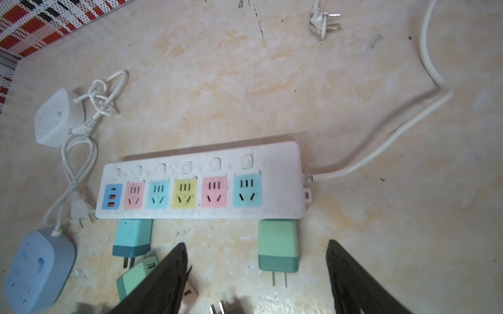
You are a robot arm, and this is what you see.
[request] The teal plug located at [131, 243] — how wide is it in reality? Answer in a sentence.
[reply] The real width of the teal plug located at [131, 243] is roughly 0.046 meters.
[request] What distance separates the teal plug located at [131, 243] from the camera? Answer in a sentence.
[reply] The distance between the camera and the teal plug located at [131, 243] comes out to 0.233 meters.
[request] camera to the white plastic power strip located at [245, 182] distance pls
Answer in a sentence.
[reply] From the look of it, the white plastic power strip located at [245, 182] is 0.205 meters from the camera.
